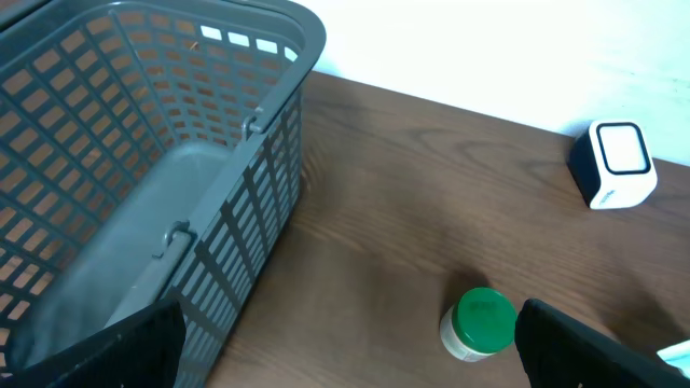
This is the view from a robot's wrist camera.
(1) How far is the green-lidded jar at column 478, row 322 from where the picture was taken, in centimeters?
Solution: approx. 37 centimeters
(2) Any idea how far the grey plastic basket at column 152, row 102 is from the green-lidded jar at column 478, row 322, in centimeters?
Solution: approx. 50 centimeters
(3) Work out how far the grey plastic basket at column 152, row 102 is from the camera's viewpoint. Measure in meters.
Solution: approx. 0.48 meters
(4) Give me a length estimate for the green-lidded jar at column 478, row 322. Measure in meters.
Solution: approx. 0.09 meters
